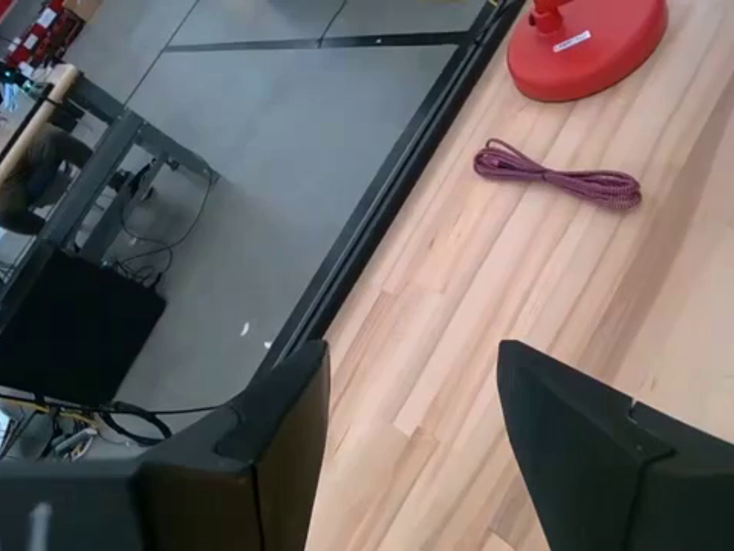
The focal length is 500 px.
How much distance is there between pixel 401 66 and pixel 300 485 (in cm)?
236.9

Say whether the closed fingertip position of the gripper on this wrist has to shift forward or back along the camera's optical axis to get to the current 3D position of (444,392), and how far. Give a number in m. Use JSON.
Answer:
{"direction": "forward", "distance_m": 0.310}

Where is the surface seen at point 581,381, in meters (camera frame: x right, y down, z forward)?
(0.037, 0.018, 0.083)

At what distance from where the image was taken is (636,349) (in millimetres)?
346

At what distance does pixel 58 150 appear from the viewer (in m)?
3.114

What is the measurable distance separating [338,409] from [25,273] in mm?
2289

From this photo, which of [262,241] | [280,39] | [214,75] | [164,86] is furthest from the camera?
[164,86]

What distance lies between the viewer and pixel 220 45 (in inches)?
145.06

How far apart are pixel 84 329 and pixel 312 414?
8.321 feet

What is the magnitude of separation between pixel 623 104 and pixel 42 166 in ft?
11.836

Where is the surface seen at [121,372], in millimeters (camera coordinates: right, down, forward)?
(-1193, 473, 2407)

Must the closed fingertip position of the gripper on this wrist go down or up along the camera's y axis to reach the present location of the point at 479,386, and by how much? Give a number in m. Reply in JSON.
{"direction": "down", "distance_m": 0.071}

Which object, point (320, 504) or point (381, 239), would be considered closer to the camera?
point (320, 504)

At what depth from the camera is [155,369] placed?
7.584 ft

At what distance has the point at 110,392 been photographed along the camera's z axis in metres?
2.386

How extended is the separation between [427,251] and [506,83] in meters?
0.213

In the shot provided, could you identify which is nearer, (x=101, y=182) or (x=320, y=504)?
(x=320, y=504)

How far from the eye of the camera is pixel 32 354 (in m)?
2.134

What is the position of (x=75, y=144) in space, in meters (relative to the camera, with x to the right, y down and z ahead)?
(-1.842, -0.827, 3.139)

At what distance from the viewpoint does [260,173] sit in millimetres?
2539

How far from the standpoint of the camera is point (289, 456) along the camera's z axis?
0.238 feet

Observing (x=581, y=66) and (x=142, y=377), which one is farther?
(x=142, y=377)

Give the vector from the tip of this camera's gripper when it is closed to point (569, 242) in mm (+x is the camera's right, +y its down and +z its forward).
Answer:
(159, -48, 304)

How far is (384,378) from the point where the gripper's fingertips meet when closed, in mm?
361

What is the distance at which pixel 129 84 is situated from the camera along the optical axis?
14.938 ft

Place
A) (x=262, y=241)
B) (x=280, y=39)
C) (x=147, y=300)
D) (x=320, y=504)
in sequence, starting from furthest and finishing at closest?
(x=280, y=39) → (x=147, y=300) → (x=262, y=241) → (x=320, y=504)

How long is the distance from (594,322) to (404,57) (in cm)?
214.5
